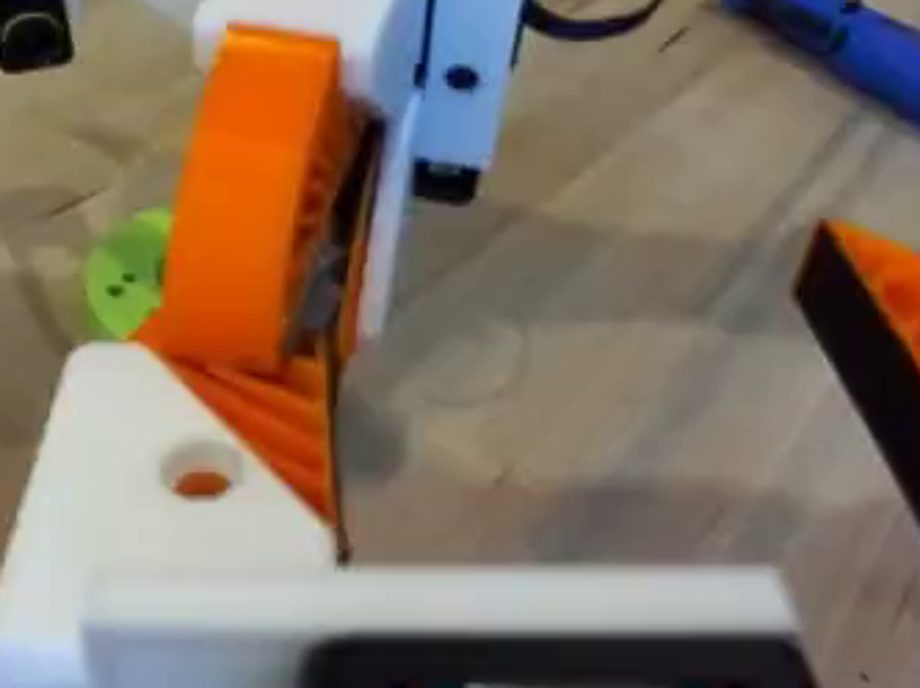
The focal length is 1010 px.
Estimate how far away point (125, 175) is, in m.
0.451
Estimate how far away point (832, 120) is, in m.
0.587
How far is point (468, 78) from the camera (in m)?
0.225
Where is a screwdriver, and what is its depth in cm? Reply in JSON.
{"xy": [877, 51], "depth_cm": 59.6}
